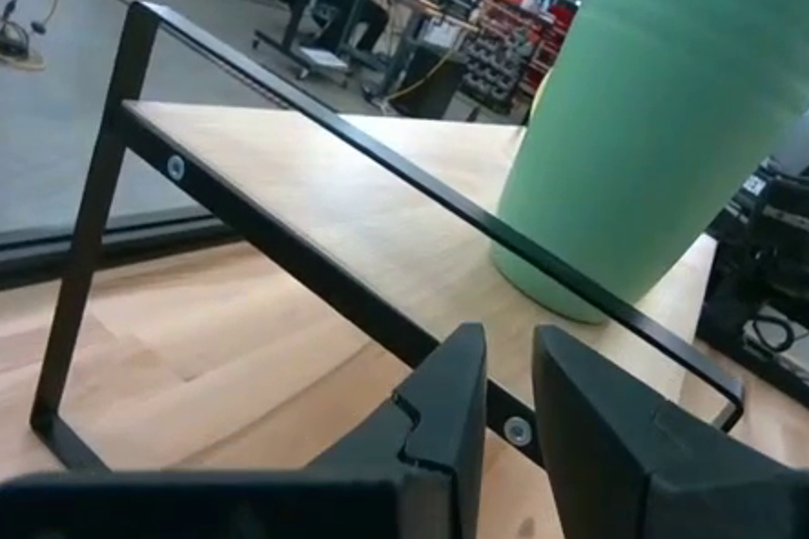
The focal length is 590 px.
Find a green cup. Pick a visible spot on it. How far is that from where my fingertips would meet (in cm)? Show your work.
Where the fingertips would meet: at (511, 349), depth ≈ 11.0 cm
Green cup: at (726, 22), depth ≈ 15.4 cm
Forward = object depth − fingertip depth = 15.4 − 11.0 = 4.4 cm
Right of the fingertips ≈ 6.1 cm
Down from the fingertips ≈ -7.8 cm
Total distance = √(forward² + right² + down²) = √(4.4² + 6.1² + (-7.8)²) = 10.8 cm
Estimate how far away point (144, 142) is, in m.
0.18
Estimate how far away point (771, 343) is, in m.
0.71
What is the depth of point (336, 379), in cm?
40.6
